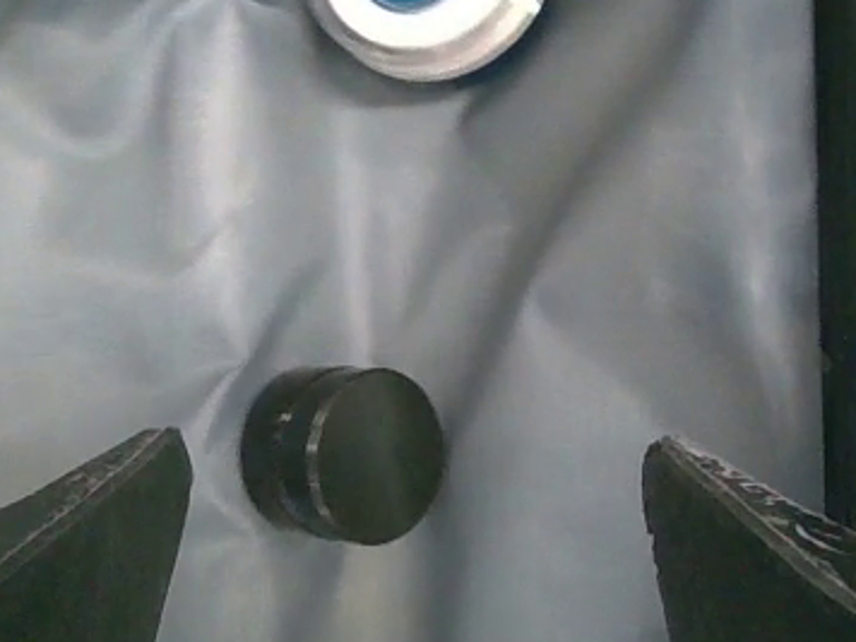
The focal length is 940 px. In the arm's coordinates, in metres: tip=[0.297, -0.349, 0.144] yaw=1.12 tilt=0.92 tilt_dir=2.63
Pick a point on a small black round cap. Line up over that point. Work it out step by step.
Small black round cap: at (342, 448)
Spot straight below the gripper: (387, 431)
Error right in the picture ≈ -0.012 m
Error up in the picture ≈ -0.003 m
Picture right, in the arm's axes = (cos(yaw), sin(yaw)) = (cos(1.12), sin(1.12)) = (0.436, 0.900)
Picture up, in the arm's axes = (-sin(yaw), cos(yaw)) = (-0.900, 0.436)
Move = error right * picture right + error up * picture up = -0.012 * (0.436, 0.900) + (-0.003) * (-0.900, 0.436) = (-0.003, -0.012) m
Target = tip + move = (0.297, -0.349) + (-0.003, -0.012) = (0.294, -0.361) m
Distance to move = sqrt((-0.003)^2 + (-0.012)^2) = 0.012 m
Lined up before the move (within 0.02 m)? 0.012 < 0.02, so yes
